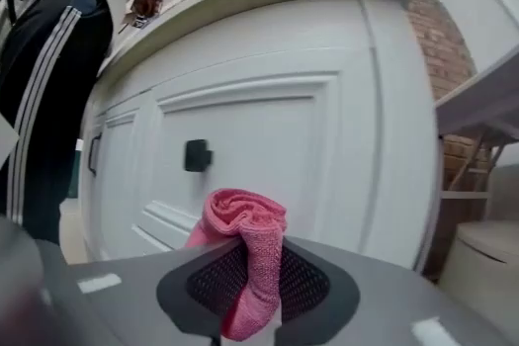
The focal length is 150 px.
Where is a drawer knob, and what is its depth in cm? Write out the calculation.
Pixel: (196, 154)
Endpoints: (198, 139), (198, 172)
Size in the image = 172 − 139 = 33 px
Actual size ≈ 3.0 cm
Distance from the camera = focal length × actual size ÷ size in the image = 150 × 3.0 ÷ 33 = 13.6 cm
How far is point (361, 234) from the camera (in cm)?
9.5
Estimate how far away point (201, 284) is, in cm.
5.6
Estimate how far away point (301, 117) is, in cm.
11.6
